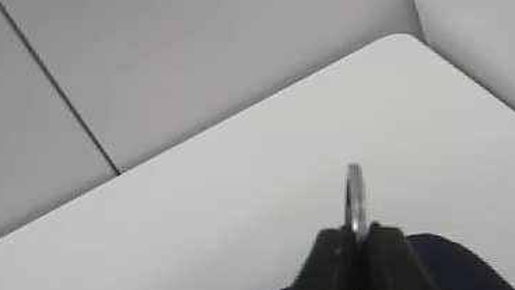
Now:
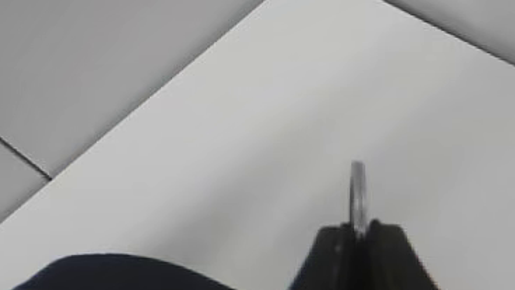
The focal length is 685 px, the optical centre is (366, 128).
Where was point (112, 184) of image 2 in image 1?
[183, 190]
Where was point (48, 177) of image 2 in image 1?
[117, 171]
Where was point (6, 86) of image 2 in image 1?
[106, 79]
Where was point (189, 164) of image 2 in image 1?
[264, 190]
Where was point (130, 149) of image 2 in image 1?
[204, 161]
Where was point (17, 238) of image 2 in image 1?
[80, 221]
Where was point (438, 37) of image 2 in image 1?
out of view
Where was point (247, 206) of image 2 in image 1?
hidden
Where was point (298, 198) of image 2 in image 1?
hidden
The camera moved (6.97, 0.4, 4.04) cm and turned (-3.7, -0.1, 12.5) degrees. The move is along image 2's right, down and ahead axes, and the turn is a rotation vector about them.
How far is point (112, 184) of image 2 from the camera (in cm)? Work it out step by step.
Same point in image 1: (183, 190)
Lens distortion: small
Without the rotation = (183, 190) rotated by (3.7, 0.1, -12.5) degrees = (198, 184)
Parallax in x = 198 - 112 = 86 px
Pixels from centre = 198 - 366 = -168 px
Depth = (focal length · move right - pixels from centre · move ahead) / parallax = (685 · 6.97 - (-168) · 4.04) / 86 = (4774.45 - (-678.72)) / 86 = 5453.17 / 86 = 63.4 cm
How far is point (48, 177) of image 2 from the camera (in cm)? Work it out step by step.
Same point in image 1: (117, 171)
Lens distortion: small
Without the rotation = (117, 171) rotated by (3.7, 0.1, -12.5) degrees = (130, 179)
Parallax in x = 130 - 48 = 82 px
Pixels from centre = 130 - 366 = -236 px
Depth = (focal length · move right - pixels from centre · move ahead) / parallax = (685 · 6.97 - (-236) · 4.04) / 82 = (4774.45 - (-953.44)) / 82 = 5727.89 / 82 = 69.9 cm
